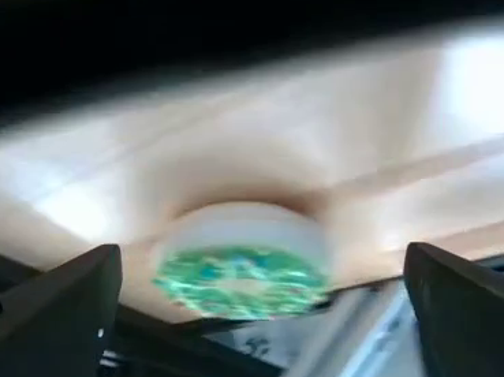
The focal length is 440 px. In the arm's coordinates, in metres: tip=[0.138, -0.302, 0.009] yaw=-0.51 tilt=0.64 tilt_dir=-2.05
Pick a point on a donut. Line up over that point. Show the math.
Donut: pixel (238, 267)
Spot straight below the gripper: (265, 231)
Offset right in the picture ≈ -0.007 m
Offset up in the picture ≈ -0.013 m
Picture right, in the arm's axes = (cos(yaw), sin(yaw)) = (cos(-0.51), sin(-0.51)) = (0.873, -0.488)
Picture up, in the arm's axes = (-sin(yaw), cos(yaw)) = (0.488, 0.873)
Move = offset right × picture right + offset up × picture up = -0.007 × (0.873, -0.488) + (-0.013) × (0.488, 0.873) = (-0.012, -0.008) m
Target = tip + move = (0.138, -0.302) + (-0.012, -0.008) = (0.126, -0.310) m
Distance to move = √((-0.012)² + (-0.008)²) = 0.014 m
Lined up before moving (within 0.02 m)? 0.014 < 0.02, so yes
